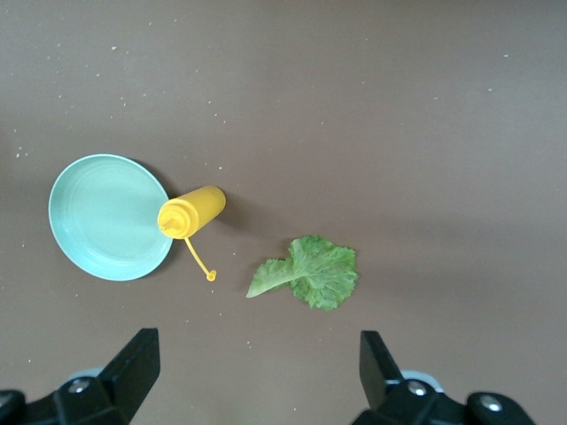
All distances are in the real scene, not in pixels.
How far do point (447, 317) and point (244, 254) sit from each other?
1.109 ft

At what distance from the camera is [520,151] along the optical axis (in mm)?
481

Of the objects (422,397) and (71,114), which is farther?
(71,114)

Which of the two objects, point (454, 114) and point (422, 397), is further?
point (454, 114)

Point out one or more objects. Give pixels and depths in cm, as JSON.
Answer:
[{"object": "leaf", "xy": [310, 274], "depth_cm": 51.9}]

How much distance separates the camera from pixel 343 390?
1.916 feet

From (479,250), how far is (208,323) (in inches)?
17.58

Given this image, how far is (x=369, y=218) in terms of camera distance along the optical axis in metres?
0.517

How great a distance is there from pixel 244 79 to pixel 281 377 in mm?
487

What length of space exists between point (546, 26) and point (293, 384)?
64.8 cm

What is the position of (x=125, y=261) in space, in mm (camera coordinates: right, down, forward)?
(-258, 77, 549)

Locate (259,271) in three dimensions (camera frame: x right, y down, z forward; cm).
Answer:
(-4.1, 8.7, 52.1)

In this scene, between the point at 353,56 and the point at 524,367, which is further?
the point at 524,367

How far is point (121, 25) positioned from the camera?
18.93 inches

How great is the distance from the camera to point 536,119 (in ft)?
1.545

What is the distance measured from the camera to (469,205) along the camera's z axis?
50.3 centimetres

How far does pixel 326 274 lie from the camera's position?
1.715 ft

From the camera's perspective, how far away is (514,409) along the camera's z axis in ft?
0.306
